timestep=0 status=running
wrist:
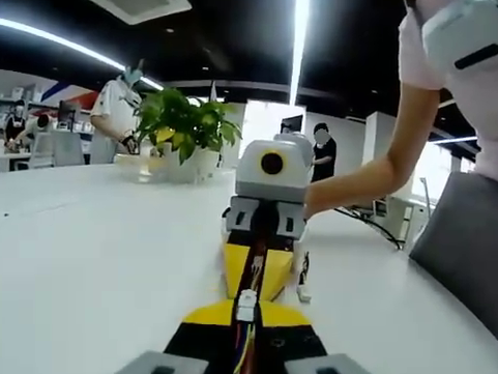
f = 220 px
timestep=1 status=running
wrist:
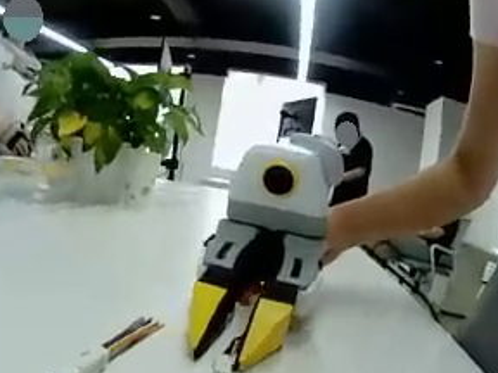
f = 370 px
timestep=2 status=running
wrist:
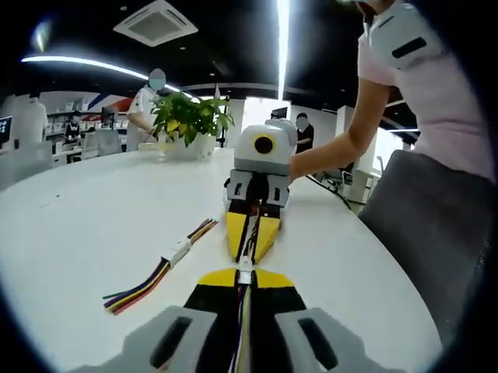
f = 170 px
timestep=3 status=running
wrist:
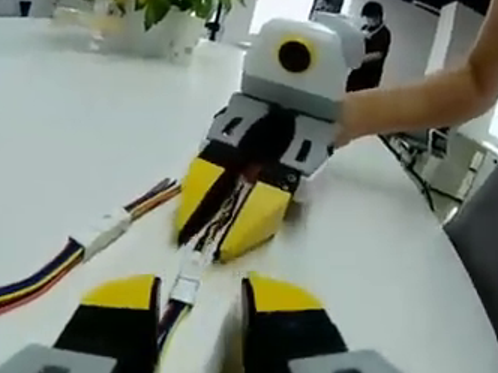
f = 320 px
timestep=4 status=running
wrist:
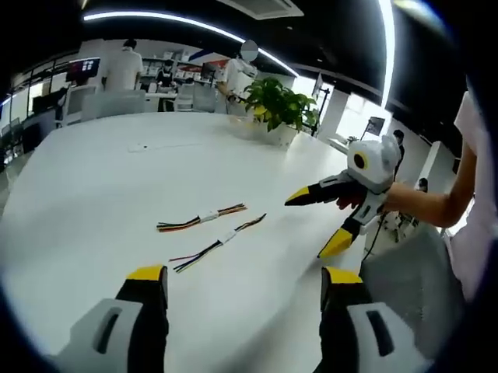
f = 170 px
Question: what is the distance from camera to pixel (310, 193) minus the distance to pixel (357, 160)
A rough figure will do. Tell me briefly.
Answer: Roughly 59 mm.

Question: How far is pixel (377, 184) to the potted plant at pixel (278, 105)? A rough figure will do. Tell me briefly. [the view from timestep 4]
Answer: The distance is about 583 mm.

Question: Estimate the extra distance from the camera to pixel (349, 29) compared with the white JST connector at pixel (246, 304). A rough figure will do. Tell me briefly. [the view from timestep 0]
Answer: Something like 1940 mm.

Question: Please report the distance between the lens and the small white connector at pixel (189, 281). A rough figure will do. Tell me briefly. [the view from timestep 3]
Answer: Somewhere near 139 mm.

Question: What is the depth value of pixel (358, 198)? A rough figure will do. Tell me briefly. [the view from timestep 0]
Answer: About 323 mm from the camera.

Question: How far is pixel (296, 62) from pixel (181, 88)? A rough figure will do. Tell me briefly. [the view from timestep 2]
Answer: 3750 mm

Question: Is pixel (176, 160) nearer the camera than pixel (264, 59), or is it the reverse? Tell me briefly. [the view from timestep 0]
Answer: Pixel (176, 160) is nearer the lens.

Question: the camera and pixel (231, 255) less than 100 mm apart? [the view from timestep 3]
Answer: no

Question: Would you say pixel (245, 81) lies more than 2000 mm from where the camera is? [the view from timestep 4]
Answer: no

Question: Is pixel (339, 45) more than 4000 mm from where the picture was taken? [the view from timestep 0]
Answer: no

